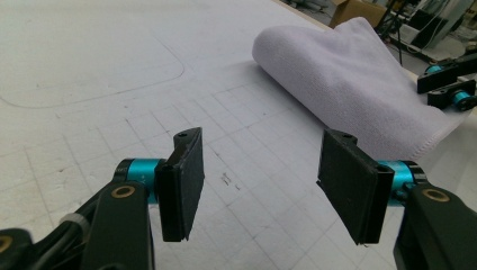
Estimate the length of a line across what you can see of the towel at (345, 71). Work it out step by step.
Physical size ≈ 16.7 cm
Endpoints: (294, 26), (431, 149)
Size in pixels = √((431 - 294)² + (149 - 26)²) = 184 px
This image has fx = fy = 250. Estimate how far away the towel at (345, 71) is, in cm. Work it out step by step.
Distance from the camera = focal length · physical size / size in pixels = 250 · 16.7 / 184 = 22.7 cm
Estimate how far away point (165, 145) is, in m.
0.170
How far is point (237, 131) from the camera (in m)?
0.198
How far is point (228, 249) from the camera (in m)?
0.130
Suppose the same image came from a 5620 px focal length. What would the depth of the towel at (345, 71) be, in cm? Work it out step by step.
Distance from the camera = focal length · physical size / size in pixels = 5620 · 16.7 / 184 = 510.1 cm
